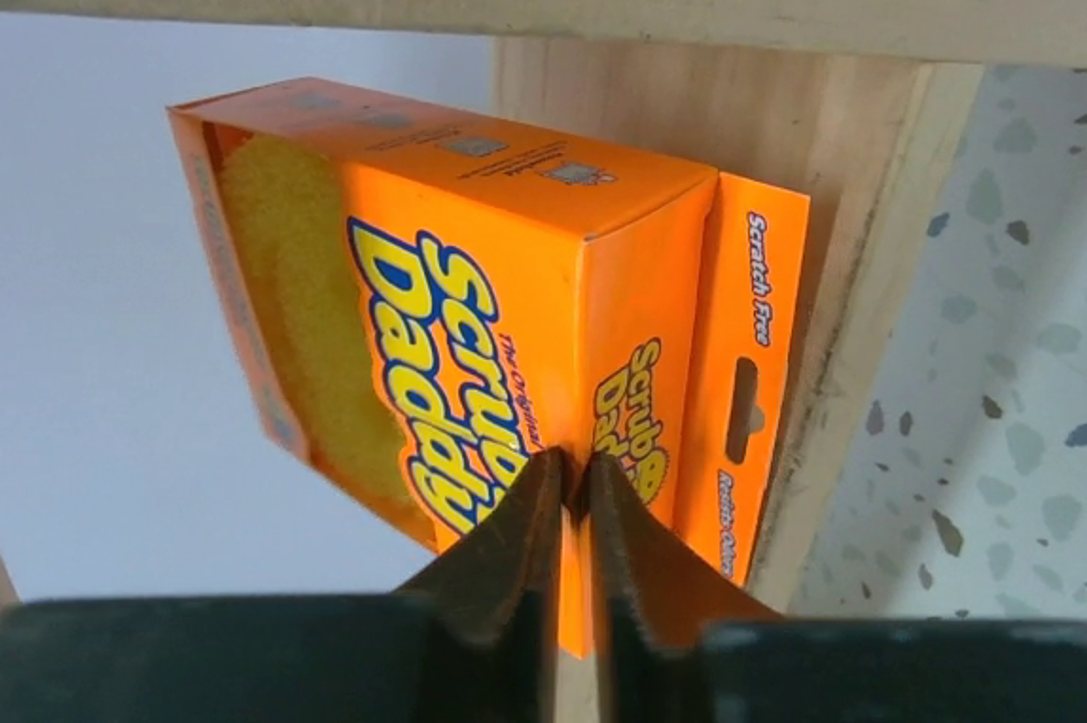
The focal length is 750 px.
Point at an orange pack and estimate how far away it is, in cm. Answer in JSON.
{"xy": [461, 290], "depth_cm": 13.3}
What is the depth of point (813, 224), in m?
0.144
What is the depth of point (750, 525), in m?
0.165
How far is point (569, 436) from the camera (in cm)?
13.2
